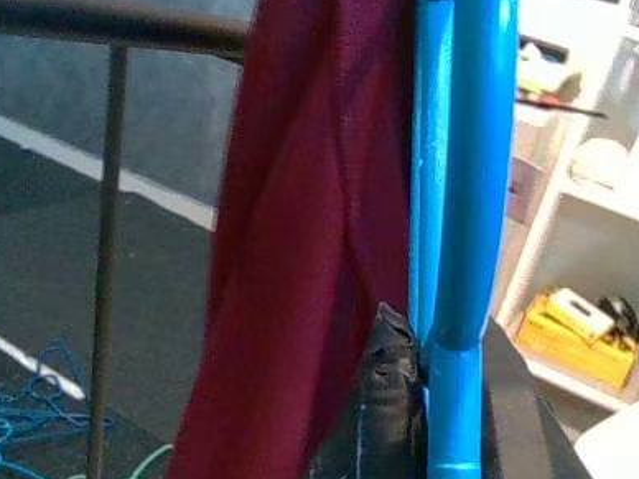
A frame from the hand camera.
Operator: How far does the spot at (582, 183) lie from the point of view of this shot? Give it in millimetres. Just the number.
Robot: 1598
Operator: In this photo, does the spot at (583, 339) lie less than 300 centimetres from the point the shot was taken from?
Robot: yes
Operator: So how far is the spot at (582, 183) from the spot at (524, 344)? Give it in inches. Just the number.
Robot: 17.0
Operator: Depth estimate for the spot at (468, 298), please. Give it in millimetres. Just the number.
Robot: 64
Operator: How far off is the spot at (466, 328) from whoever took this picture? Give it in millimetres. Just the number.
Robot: 66
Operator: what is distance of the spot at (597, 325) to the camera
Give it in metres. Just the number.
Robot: 1.629
